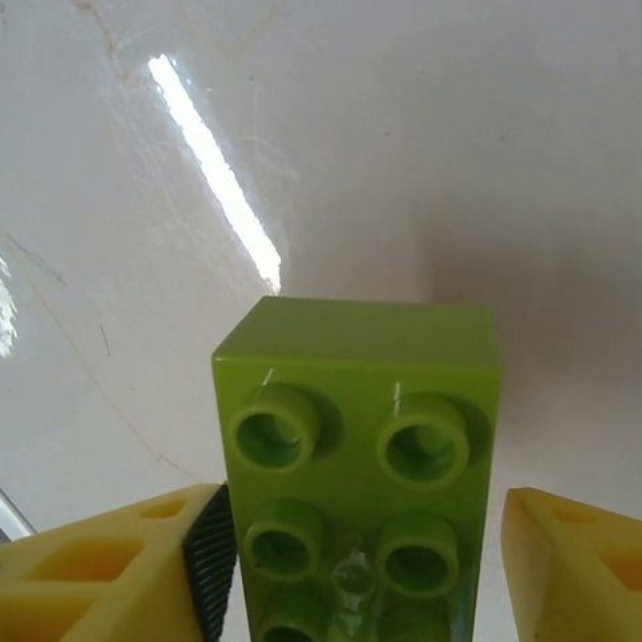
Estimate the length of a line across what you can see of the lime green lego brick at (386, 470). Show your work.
Real size ≈ 3.5 cm
Edges: (228, 470), (488, 470)
Size in the image = 488 − 228 = 260 px
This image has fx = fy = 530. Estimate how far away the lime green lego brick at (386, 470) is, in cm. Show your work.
Distance from the camera = focal length × real size / size in the image = 530 × 3.5 / 260 = 7.1 cm
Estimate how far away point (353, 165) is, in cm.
10.3
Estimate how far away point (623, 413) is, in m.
0.12
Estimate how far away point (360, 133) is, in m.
0.10
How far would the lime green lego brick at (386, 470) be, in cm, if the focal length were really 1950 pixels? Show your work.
Distance from the camera = focal length × real size / size in the image = 1950 × 3.5 / 260 = 26.2 cm
